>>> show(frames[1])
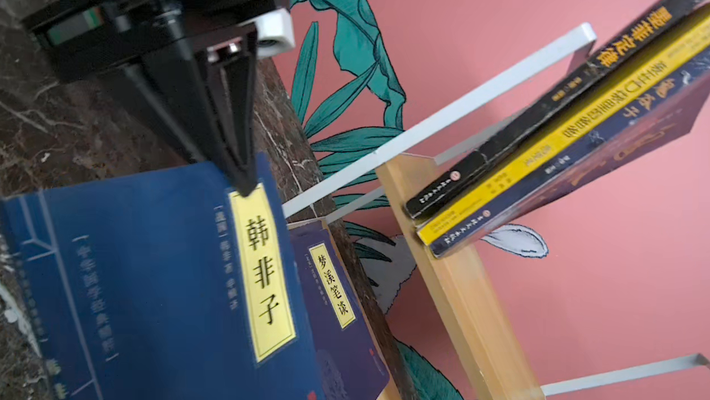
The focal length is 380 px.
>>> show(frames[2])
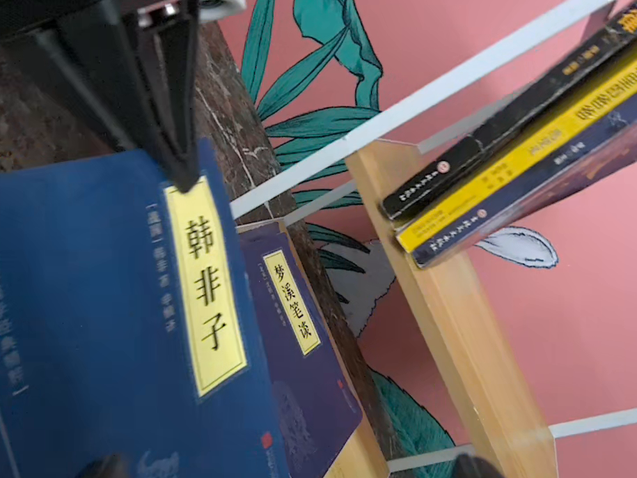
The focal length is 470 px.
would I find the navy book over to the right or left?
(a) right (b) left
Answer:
b
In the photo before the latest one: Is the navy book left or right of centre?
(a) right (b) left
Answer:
b
